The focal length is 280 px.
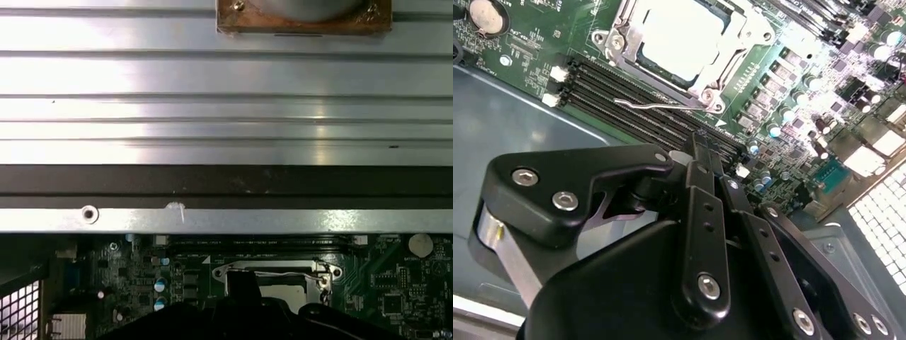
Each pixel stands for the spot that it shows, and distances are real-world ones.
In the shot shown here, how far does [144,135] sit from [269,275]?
162 mm

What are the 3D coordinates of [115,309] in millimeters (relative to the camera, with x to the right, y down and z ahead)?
(-85, 106, 216)

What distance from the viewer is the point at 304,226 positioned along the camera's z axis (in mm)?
75

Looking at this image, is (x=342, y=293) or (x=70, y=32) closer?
(x=342, y=293)

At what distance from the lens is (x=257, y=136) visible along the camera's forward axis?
0.855 ft

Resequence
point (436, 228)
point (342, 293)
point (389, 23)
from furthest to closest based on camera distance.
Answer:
point (389, 23) > point (342, 293) > point (436, 228)

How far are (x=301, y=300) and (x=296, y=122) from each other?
152 mm

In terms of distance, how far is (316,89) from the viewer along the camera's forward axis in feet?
0.846

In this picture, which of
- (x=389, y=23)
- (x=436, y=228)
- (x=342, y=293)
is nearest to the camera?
(x=436, y=228)

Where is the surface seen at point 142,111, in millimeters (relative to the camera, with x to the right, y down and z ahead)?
(-76, -57, 255)

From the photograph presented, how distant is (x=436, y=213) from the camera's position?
0.247 feet

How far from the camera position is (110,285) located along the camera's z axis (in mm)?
218

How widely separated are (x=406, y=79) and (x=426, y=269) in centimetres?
17.0

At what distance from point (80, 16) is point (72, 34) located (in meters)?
0.019

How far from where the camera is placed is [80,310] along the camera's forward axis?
19.3 centimetres

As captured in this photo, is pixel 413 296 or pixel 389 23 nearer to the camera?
pixel 413 296

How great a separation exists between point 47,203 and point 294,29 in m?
0.249

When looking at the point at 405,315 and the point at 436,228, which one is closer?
the point at 436,228

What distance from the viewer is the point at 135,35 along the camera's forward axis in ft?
0.830

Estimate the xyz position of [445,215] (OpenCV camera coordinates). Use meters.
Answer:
(0.060, 0.011, 0.075)

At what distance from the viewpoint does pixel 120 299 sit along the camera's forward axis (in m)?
0.217

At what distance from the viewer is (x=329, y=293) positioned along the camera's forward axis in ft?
0.709

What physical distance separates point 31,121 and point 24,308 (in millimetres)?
159
